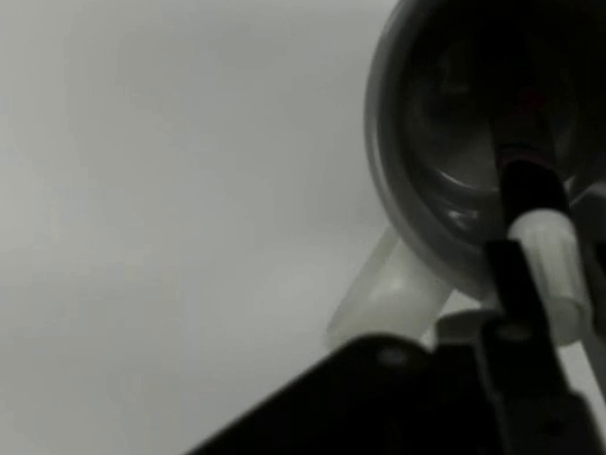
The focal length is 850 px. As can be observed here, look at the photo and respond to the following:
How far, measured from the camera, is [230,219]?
0.302 metres

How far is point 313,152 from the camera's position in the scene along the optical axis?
0.973 ft

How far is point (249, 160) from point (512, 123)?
11.9 cm

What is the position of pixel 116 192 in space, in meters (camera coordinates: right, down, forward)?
(-0.064, -0.012, 0.304)

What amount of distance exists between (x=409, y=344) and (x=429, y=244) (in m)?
0.047

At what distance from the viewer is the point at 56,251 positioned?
1.012ft

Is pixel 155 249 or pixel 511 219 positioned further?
pixel 155 249

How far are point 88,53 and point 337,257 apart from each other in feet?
0.359

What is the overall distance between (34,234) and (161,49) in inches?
3.08

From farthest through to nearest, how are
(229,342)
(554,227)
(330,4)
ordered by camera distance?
(229,342), (330,4), (554,227)

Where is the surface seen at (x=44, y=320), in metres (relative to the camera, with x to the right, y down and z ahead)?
(-0.090, 0.032, 0.313)

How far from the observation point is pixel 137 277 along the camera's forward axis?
30.8 centimetres

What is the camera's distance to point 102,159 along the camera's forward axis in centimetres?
30.2

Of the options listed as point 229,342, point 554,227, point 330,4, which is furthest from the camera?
point 229,342

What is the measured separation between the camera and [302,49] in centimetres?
29.2

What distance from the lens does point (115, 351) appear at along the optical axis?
31.2 centimetres

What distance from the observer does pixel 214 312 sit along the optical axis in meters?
0.308

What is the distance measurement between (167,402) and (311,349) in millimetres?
55

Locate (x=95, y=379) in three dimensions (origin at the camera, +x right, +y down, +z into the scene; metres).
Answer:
(-0.073, 0.054, 0.314)

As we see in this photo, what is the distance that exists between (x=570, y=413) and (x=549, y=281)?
60mm

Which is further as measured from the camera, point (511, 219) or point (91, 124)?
point (91, 124)

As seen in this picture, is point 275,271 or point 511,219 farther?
point 275,271

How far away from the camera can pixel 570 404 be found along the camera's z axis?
3.92 inches
